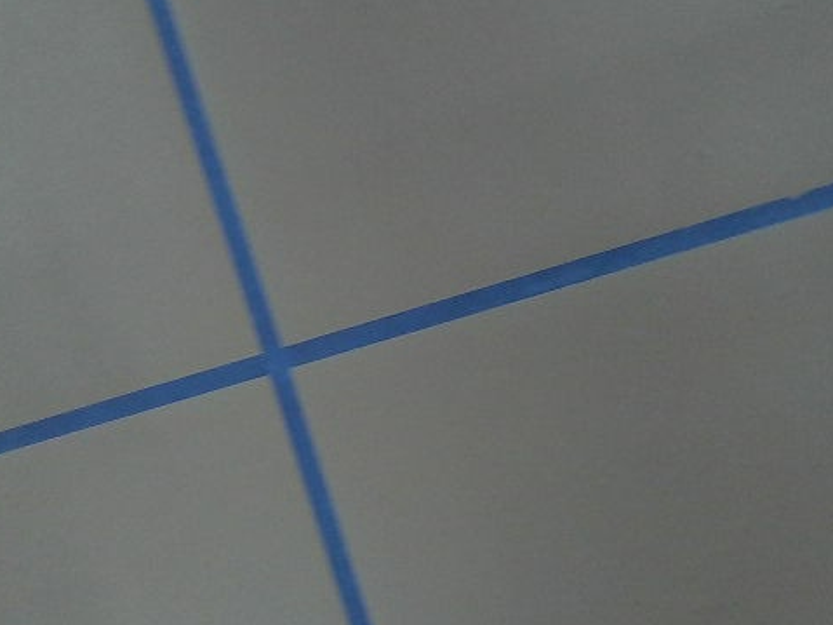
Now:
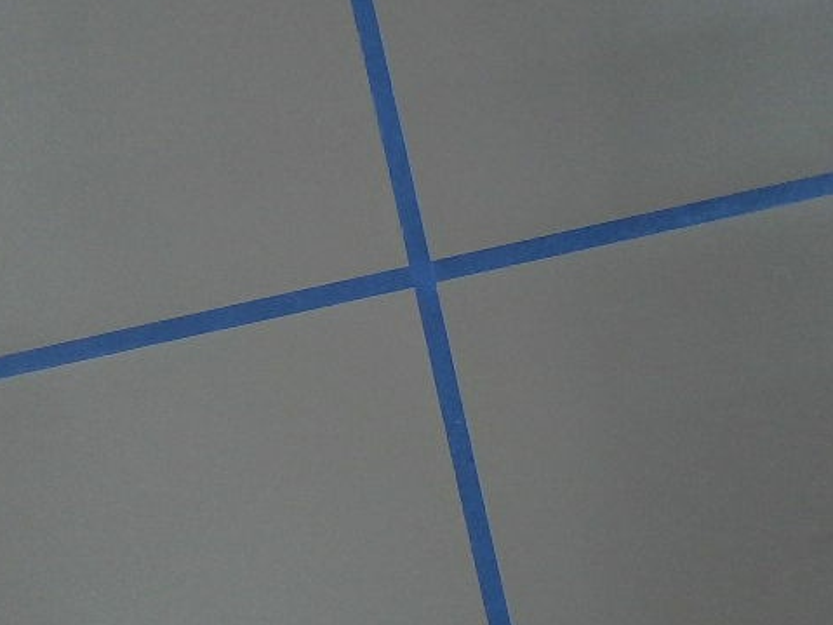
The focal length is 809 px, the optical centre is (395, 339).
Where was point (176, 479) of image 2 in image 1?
[51, 579]
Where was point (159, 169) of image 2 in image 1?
[15, 275]
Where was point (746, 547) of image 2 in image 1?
[619, 620]
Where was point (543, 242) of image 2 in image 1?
[392, 321]
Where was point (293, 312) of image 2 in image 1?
[151, 407]
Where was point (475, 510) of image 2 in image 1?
[342, 596]
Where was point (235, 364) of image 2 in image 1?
[100, 462]
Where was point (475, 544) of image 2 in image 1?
out of view
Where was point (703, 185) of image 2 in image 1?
[550, 251]
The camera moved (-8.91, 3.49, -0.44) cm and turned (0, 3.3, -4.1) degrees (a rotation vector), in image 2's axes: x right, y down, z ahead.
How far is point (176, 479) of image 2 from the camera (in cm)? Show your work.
In image 1: (51, 579)
Lens distortion: small
With the camera's turn undone = (51, 579) rotated by (0, -3.3, 4.1) degrees = (-22, 558)
Disparity in x = -22 - 176 = -198 px
Pixels from centre = -22 - 395 = -417 px
Depth = (focal length · move right - pixels from centre · move ahead) / disparity = (809 · (-8.91) - (-417) · (-0.44)) / (-198) = (-7208.19 - 183.48) / (-198) = -7391.67 / (-198) = 37.3 cm
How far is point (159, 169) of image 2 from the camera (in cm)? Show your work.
In image 1: (15, 275)
Lens distortion: small
With the camera's turn undone = (15, 275) rotated by (0, -3.3, 4.1) degrees = (-38, 244)
Disparity in x = -38 - 159 = -197 px
Pixels from centre = -38 - 395 = -433 px
Depth = (focal length · move right - pixels from centre · move ahead) / disparity = (809 · (-8.91) - (-433) · (-0.44)) / (-197) = (-7208.19 - 190.52) / (-197) = -7398.71 / (-197) = 37.6 cm
